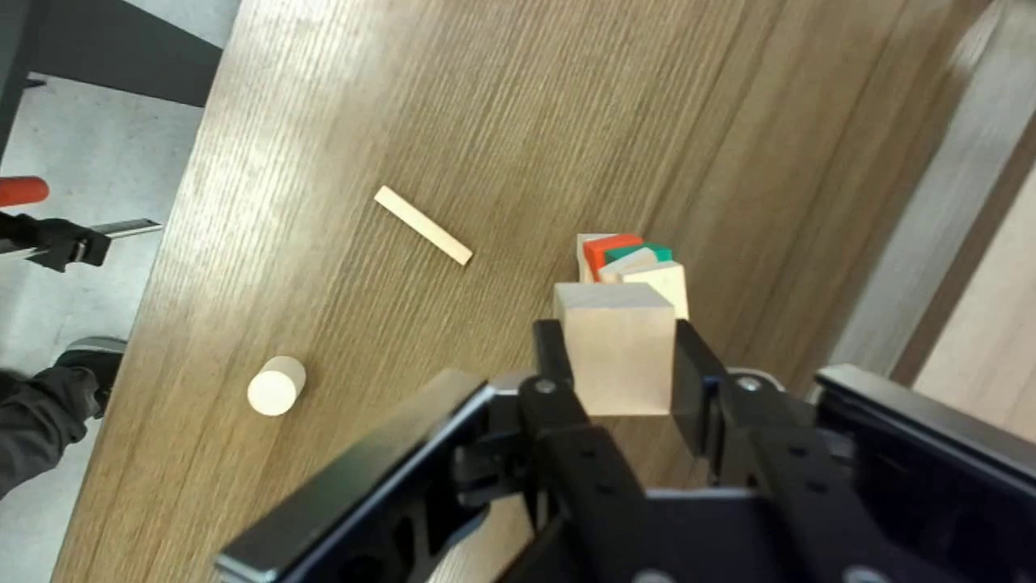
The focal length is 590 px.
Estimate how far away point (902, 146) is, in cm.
41.1
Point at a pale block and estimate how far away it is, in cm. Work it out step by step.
Position in the image: (617, 317)
Endpoints: (614, 285), (614, 414)
Span in pixels = 414 - 285 = 129 px
Real span ≈ 3.8 cm
Distance = focal length * real span / span in pixels = 590 * 3.8 / 129 = 17.4 cm
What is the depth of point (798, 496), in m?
0.085
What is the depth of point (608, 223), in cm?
39.7
